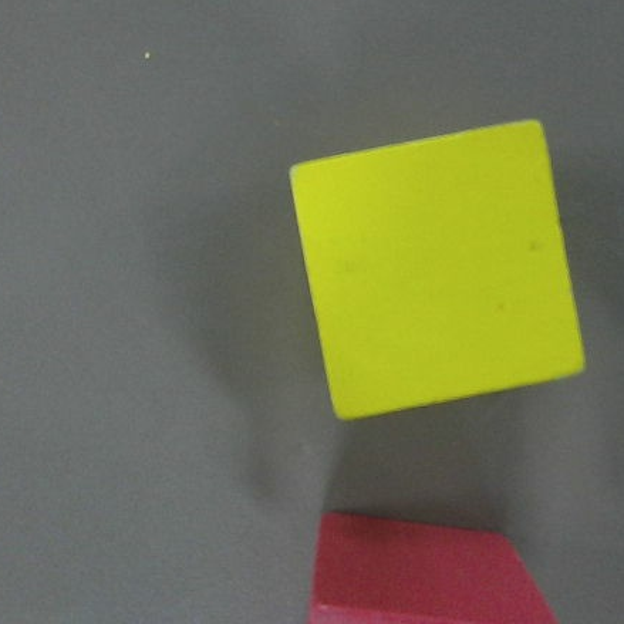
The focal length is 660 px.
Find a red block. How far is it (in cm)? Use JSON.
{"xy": [384, 570], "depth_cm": 14.5}
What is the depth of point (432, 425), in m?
0.180
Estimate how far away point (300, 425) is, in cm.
17.9
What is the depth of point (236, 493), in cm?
17.9
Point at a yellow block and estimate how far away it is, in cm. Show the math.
Position in the image: (431, 236)
Opposite edges: (414, 142), (461, 395)
Size in the image = √((461 - 414)² + (395 - 142)²) = 257 px
Physical size ≈ 4.9 cm
Depth = focal length · physical size / size in the image = 660 · 4.9 / 257 = 12.6 cm
